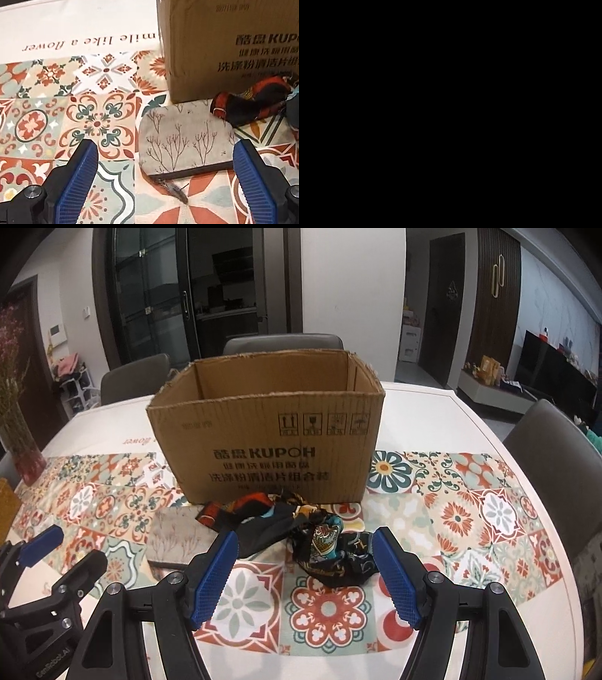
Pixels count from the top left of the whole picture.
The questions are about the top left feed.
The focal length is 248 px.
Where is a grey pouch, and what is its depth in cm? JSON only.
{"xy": [188, 144], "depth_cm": 24.2}
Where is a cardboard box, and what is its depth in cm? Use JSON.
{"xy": [253, 31], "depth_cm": 23.3}
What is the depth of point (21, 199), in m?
0.067
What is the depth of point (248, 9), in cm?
21.5
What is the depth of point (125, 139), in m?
0.263
